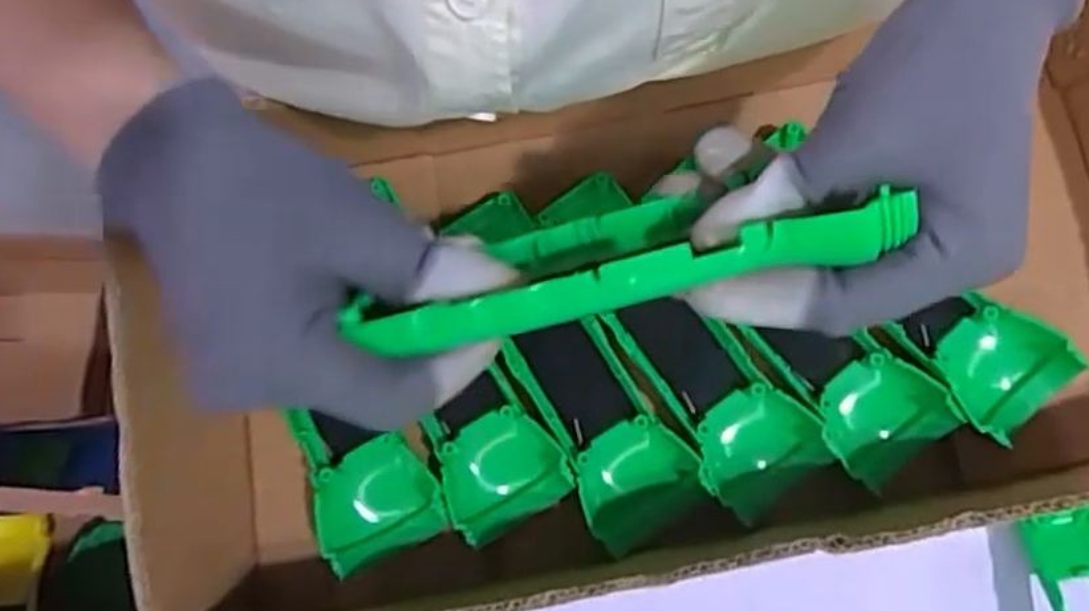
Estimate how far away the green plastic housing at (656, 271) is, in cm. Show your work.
Edge pixels: (340, 319), (917, 196)
Real size ≈ 17.1 cm
Size in pixels = √((917 - 340)² + (319 - 196)²) = 590 px
Focal length ≈ 830 px
Distance = focal length × real size / size in pixels = 830 × 17.1 / 590 = 24.1 cm
